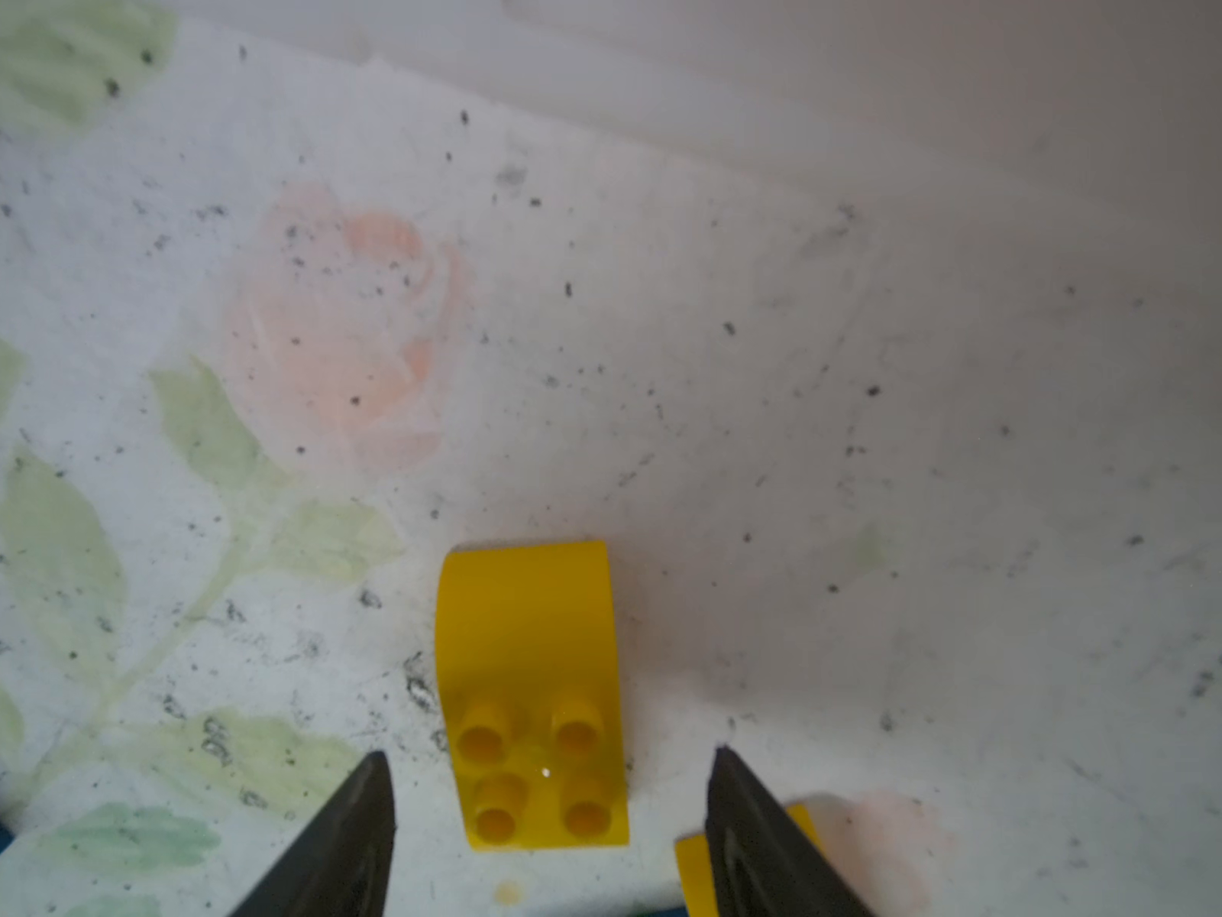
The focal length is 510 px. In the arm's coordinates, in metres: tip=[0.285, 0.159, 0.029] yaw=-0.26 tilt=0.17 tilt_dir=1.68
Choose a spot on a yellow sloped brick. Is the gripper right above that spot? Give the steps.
Yellow sloped brick: at (530, 698)
Going straight down, the gripper lands at: (554, 767)
Offset right in the picture ≈ -0.005 m
Offset up in the picture ≈ 0.014 m
Picture right, in the arm's axes = (cos(yaw), sin(yaw)) = (cos(-0.26), sin(-0.26)) = (0.966, -0.257)
Picture up, in the arm's axes = (-sin(yaw), cos(yaw)) = (0.257, 0.966)
Move = offset right × picture right + offset up × picture up = -0.005 × (0.966, -0.257) + 0.014 × (0.257, 0.966) = (-0.001, 0.015) m
Goal = tip + move = (0.285, 0.159) + (-0.001, 0.015) = (0.284, 0.174) m
Distance to move = √((-0.001)² + 0.015²) = 0.015 m
Lined up (within 0.02 m)? 0.015 < 0.02, so yes
